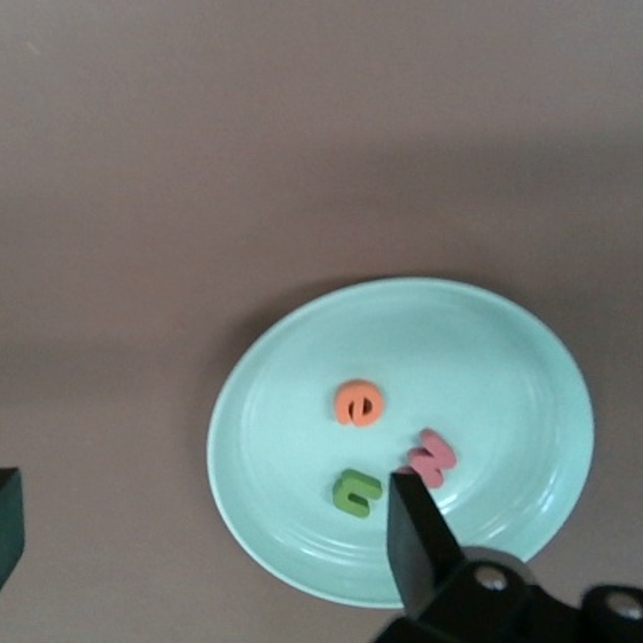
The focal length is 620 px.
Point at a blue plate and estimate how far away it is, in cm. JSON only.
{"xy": [466, 368], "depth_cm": 32.6}
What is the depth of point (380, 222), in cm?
30.9
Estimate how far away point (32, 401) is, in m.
0.343
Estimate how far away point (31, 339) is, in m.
0.332
